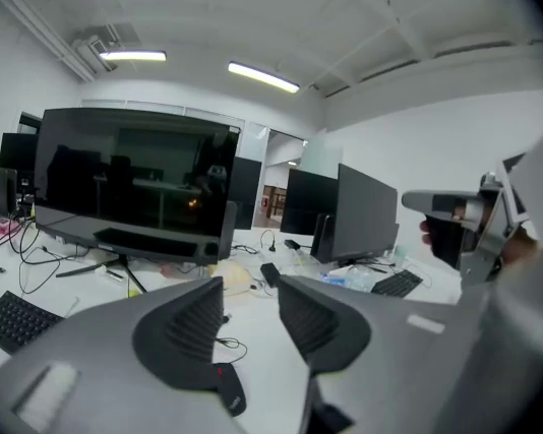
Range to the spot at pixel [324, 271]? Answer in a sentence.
The camera's distance to the spot at pixel [324, 271] comes out to 68.3 centimetres.
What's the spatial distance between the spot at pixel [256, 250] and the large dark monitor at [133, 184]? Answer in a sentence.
Taking depth into account, the spot at pixel [256, 250] and the large dark monitor at [133, 184] are 61.2 centimetres apart.
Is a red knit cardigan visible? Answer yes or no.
No.
